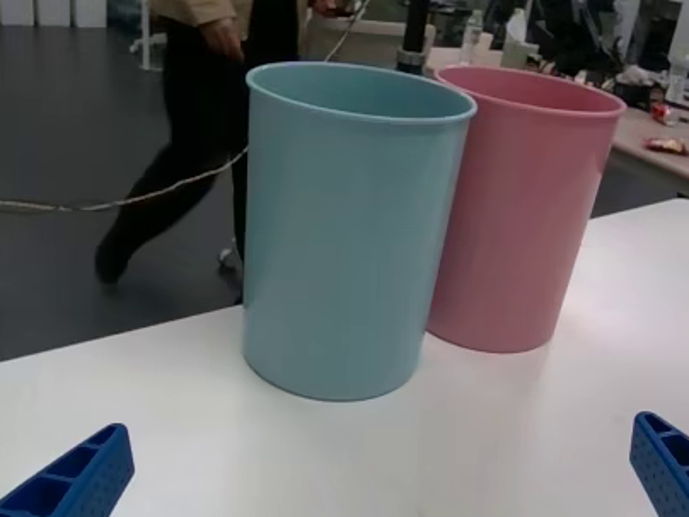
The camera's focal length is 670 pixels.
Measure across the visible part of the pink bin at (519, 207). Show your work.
Real span ≈ 26.5 cm
Opposite edges: (520, 351), (530, 72)
Apparent span = sqrt((530 - 520)^2 + (351 - 72)^2) = 279 px
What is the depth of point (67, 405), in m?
0.461
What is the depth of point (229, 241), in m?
2.679
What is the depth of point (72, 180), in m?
3.043
